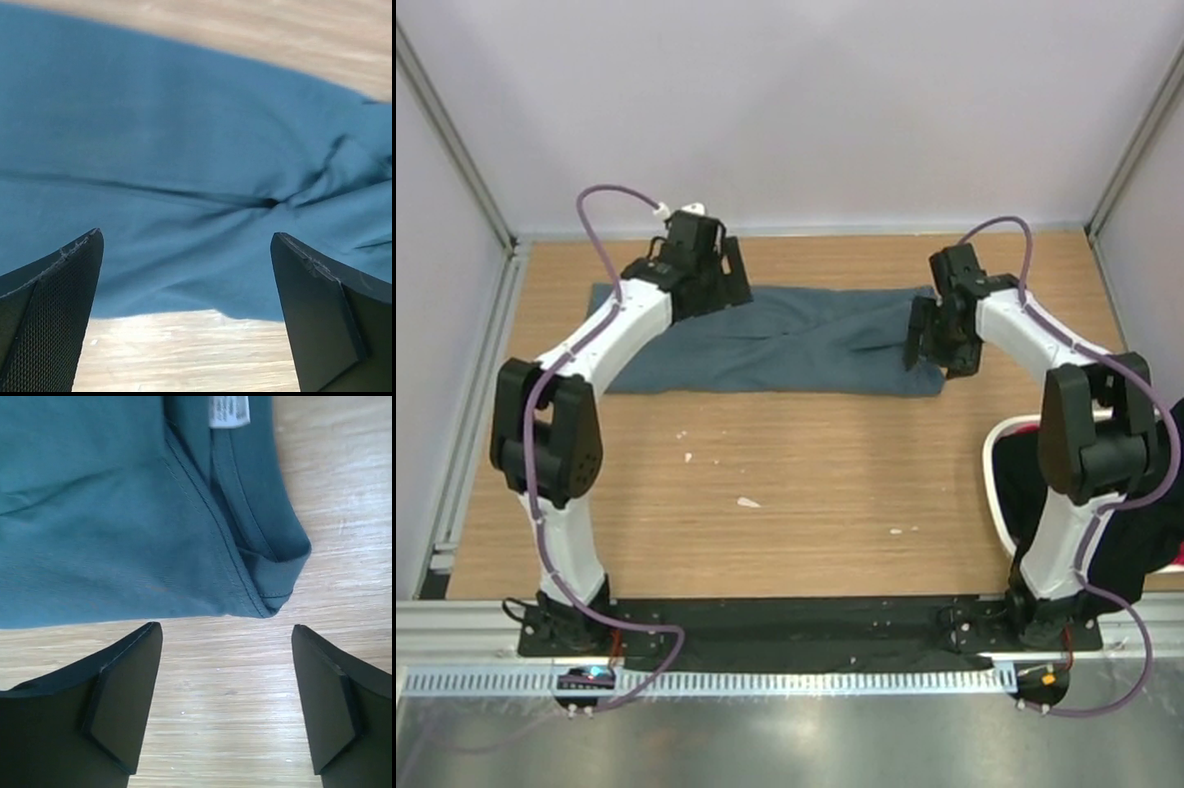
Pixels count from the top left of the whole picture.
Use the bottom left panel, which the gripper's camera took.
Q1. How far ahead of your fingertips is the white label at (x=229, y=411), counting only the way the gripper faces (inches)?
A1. 3.0 inches from the fingertips.

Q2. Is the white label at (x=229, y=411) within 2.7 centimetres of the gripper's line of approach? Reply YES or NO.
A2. NO

